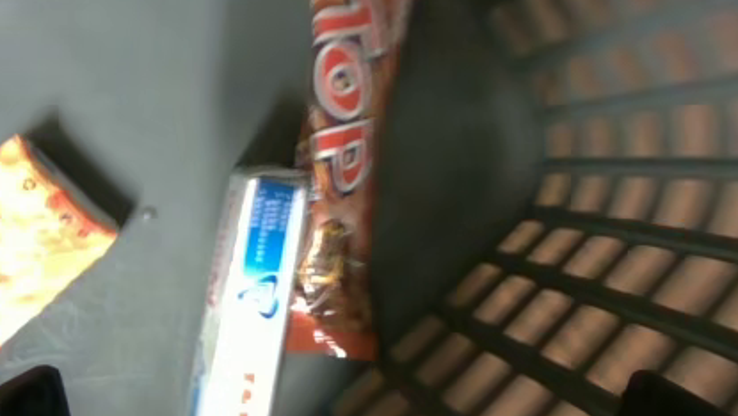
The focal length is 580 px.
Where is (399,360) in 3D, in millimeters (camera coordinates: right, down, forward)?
(13, 68, 261)

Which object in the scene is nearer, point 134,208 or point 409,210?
point 134,208

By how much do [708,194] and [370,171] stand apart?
137 mm

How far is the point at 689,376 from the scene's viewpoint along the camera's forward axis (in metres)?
0.174

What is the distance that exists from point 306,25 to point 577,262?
15.8 cm

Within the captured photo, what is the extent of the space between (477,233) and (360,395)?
9.9 cm

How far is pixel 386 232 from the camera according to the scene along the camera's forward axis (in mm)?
281

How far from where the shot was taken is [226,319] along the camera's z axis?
0.690ft

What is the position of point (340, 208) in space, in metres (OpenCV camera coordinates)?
(-0.013, 0.000, 0.259)

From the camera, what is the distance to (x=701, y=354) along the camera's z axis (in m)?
0.177

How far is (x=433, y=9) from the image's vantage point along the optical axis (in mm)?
282

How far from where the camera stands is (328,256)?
25.3cm

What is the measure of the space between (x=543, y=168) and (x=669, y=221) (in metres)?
0.084

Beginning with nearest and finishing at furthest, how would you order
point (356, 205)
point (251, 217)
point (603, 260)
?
point (251, 217)
point (603, 260)
point (356, 205)

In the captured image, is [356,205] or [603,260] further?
[356,205]

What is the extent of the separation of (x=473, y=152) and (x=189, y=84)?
0.463 feet

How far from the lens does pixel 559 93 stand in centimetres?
28.2

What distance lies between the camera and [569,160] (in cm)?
29.1

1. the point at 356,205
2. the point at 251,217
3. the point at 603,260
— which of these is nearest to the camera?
the point at 251,217

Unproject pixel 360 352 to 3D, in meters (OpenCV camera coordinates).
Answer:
(-0.004, 0.067, 0.268)

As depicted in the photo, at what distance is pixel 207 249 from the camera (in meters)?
0.256

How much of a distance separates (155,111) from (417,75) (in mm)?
123

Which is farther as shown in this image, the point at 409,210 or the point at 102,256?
the point at 409,210
